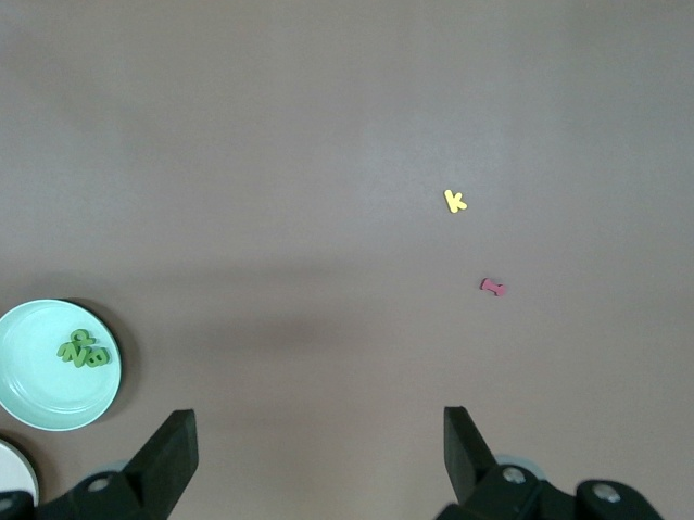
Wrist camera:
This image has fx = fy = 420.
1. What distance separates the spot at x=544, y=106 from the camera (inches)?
About 23 in
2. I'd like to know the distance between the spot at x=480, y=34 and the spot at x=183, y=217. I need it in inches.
About 19 in
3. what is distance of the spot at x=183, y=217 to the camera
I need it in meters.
About 0.61 m
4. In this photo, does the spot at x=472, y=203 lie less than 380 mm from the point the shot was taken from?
No
